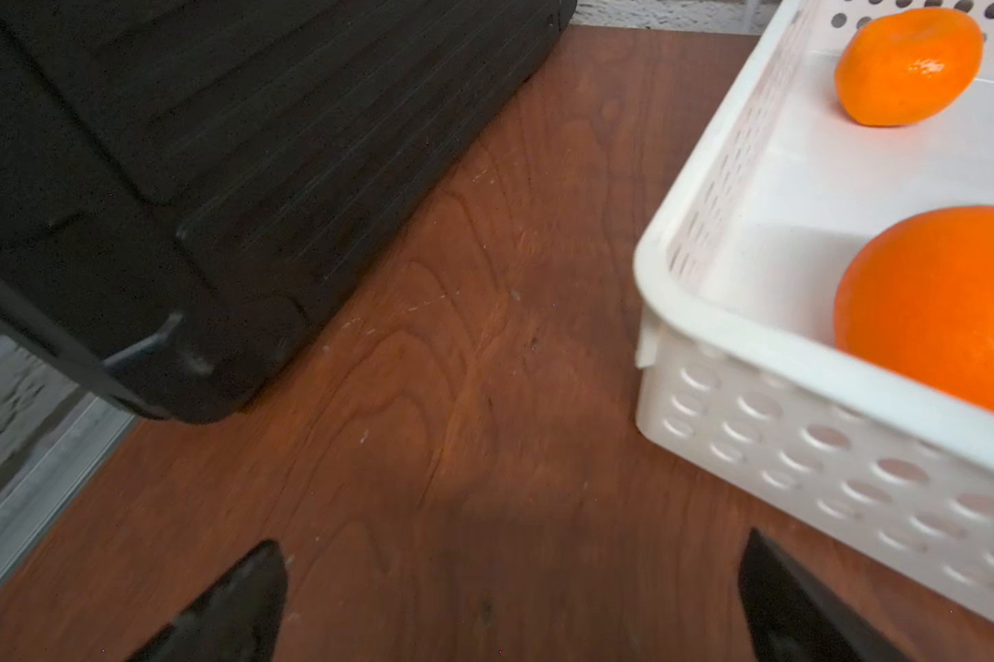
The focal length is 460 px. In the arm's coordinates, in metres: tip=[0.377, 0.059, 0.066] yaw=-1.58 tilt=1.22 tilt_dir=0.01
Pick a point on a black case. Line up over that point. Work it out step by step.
Black case: at (189, 116)
Spot straight below the gripper: (531, 611)
Gap right in the image ≈ -0.083 m
Gap up in the image ≈ 0.089 m
Image right, in the arm's axes = (cos(yaw), sin(yaw)) = (cos(-1.58), sin(-1.58)) = (-0.009, -1.000)
Image up, in the arm's axes = (-sin(yaw), cos(yaw)) = (1.000, -0.009)
Move = gap right · image right + gap up · image up = -0.083 · (-0.009, -1.000) + 0.089 · (1.000, -0.009) = (0.090, 0.082) m
New position = tip + move = (0.377, 0.059) + (0.090, 0.082) = (0.467, 0.141) m
Length of the move = √(0.090² + 0.082²) = 0.122 m
Already lined up (within 0.02 m)? 0.122 ≥ 0.02, so no
